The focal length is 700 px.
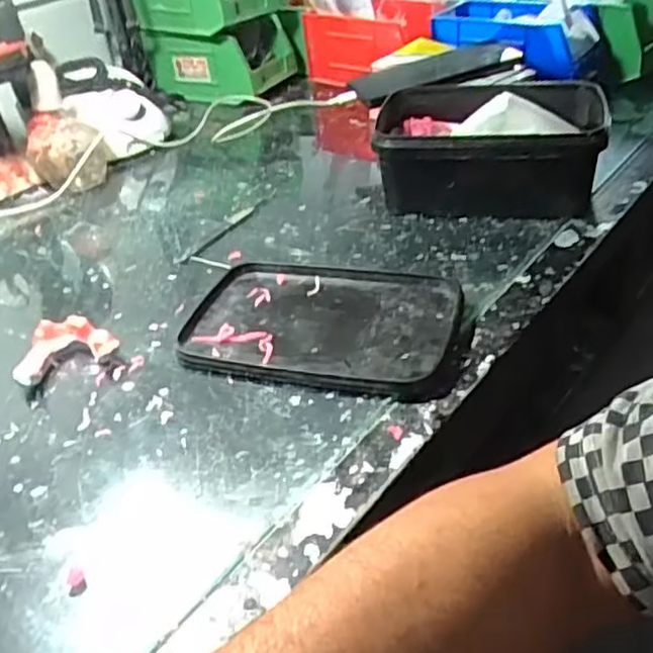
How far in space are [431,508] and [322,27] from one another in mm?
687

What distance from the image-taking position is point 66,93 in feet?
2.380

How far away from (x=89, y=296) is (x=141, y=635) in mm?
307

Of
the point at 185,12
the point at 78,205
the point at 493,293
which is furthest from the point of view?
the point at 185,12

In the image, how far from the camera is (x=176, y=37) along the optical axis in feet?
2.870

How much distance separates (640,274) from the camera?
2.147 feet

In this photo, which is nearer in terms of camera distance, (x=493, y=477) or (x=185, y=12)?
(x=493, y=477)

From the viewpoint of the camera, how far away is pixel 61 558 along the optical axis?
34.8 centimetres

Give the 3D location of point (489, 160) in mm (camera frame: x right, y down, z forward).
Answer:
(124, -126, 531)

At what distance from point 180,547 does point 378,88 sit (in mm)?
503

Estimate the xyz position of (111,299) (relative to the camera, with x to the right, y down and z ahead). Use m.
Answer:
(-0.166, -0.021, 0.539)

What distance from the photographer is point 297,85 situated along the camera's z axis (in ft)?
2.918

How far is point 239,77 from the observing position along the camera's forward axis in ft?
2.873

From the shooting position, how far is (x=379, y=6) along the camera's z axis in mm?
813

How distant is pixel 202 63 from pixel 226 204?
13.39 inches

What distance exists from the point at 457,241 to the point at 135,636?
36.2 centimetres

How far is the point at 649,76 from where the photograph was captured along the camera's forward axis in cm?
72.1

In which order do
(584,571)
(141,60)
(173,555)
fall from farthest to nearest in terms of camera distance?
1. (141,60)
2. (173,555)
3. (584,571)

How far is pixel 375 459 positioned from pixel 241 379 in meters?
0.108

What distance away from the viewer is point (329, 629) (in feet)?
0.862

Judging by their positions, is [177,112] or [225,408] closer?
[225,408]

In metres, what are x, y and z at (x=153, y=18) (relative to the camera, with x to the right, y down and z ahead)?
(-0.221, -0.393, 0.890)

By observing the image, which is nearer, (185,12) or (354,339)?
(354,339)
